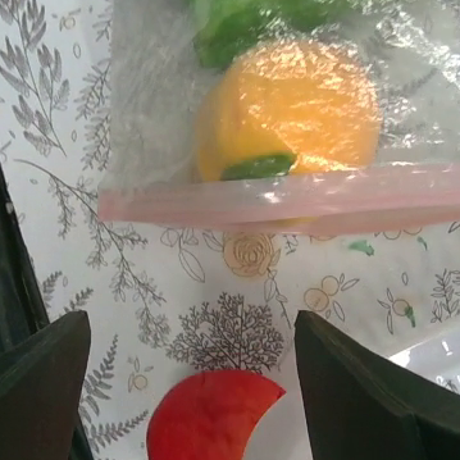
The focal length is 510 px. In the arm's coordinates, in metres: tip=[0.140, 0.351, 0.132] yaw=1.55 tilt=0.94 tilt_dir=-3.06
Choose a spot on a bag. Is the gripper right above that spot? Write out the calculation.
Bag: at (315, 89)
Spot straight below the gripper: (224, 309)
Gap right in the image ~ 0.040 m
Gap up in the image ~ 0.084 m
Image right, in the arm's axes = (cos(yaw), sin(yaw)) = (cos(1.55), sin(1.55)) = (0.021, 1.000)
Image up, in the arm's axes = (-sin(yaw), cos(yaw)) = (-1.000, 0.021)
Move = gap right * image right + gap up * image up = 0.040 * (0.021, 1.000) + 0.084 * (-1.000, 0.021) = (-0.083, 0.042) m
Target = tip + move = (0.140, 0.351) + (-0.083, 0.042) = (0.057, 0.393) m
Distance to move = sqrt((-0.083)**2 + 0.042**2) = 0.093 m
Lined up (within 0.02 m)? 0.093 >= 0.02, so no
